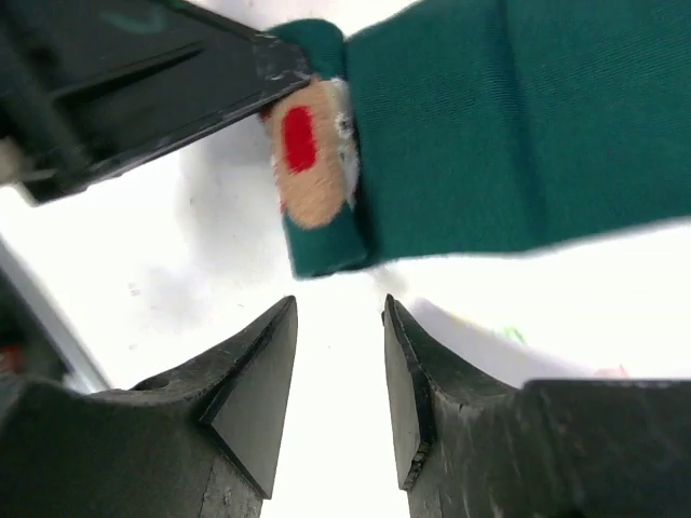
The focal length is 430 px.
Depth of the spot at pixel (73, 288) minus depth of the spot at pixel (265, 477) (m)? Round it.

0.22 metres

Of the two, the spot at pixel (438, 248) and the spot at pixel (49, 299), which one is farther back?

The spot at pixel (49, 299)

I want to know how far the spot at pixel (450, 323) is from the camera. Answer in m. Round it.

0.15 metres

Camera-to-spot at pixel (108, 452) range (m)? Round it.

0.04 metres

The spot at pixel (212, 427) closer than 0.048 metres to the lens? Reply YES or NO.

NO

The spot at pixel (212, 427) from the spot at pixel (450, 323), distance (m)? Round it.

0.10 metres

